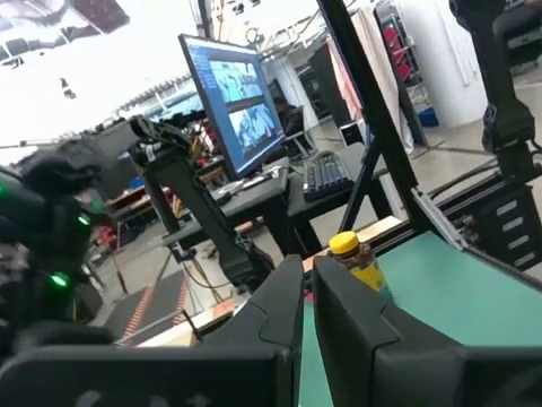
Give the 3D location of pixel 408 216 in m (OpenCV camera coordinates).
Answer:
(0.290, 0.027, 0.769)

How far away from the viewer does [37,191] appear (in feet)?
1.122

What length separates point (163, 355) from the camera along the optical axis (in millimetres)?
35

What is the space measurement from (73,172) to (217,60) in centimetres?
88.2

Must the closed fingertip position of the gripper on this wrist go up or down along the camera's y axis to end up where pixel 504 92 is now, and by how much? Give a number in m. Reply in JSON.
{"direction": "up", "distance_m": 0.242}

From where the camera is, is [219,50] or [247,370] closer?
[247,370]

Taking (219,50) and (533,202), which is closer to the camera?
(533,202)

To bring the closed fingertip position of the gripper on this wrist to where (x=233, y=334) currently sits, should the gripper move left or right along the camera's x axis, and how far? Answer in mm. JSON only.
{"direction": "left", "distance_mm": 18}

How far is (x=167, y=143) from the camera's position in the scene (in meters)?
0.581

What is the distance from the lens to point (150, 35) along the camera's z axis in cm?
407.3

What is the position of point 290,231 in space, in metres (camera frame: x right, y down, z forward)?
(0.064, 0.090, 1.184)

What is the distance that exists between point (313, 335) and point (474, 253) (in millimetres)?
309

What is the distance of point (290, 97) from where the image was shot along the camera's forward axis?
4.891 m

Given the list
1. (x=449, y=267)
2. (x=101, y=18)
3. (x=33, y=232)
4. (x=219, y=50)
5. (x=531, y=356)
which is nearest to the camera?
(x=531, y=356)

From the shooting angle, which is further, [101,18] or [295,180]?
[101,18]

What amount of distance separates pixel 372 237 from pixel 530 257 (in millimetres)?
348

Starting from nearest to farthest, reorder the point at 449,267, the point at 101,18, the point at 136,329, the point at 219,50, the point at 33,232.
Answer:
1. the point at 33,232
2. the point at 449,267
3. the point at 219,50
4. the point at 136,329
5. the point at 101,18

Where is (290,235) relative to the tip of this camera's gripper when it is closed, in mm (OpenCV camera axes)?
(53, 84, 1079)

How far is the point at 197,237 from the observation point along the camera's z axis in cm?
123.4

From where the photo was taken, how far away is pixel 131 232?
5434mm

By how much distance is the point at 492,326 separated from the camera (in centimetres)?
46.2

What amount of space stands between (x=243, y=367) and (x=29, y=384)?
0.021 m

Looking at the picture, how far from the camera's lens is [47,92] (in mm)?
4012

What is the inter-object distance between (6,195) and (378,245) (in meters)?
0.668

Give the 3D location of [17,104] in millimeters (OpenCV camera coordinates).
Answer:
(-2720, -1060, 3919)

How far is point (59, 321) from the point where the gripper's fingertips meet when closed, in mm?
308

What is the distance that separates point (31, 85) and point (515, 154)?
456.1 centimetres
